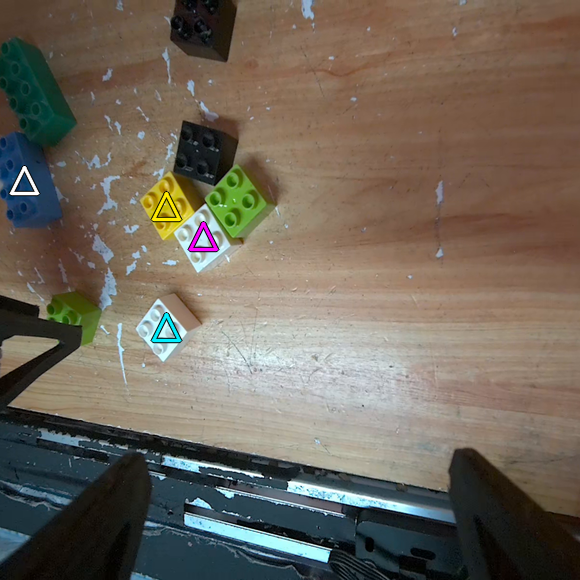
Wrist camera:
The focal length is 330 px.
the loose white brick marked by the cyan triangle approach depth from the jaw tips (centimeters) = 14.0
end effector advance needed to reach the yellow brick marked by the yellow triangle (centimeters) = 16.2
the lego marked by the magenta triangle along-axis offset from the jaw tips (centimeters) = 14.8
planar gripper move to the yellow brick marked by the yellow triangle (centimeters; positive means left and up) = +9.4, +3.1
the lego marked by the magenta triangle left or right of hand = left
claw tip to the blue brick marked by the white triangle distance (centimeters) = 29.4
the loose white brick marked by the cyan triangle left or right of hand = left
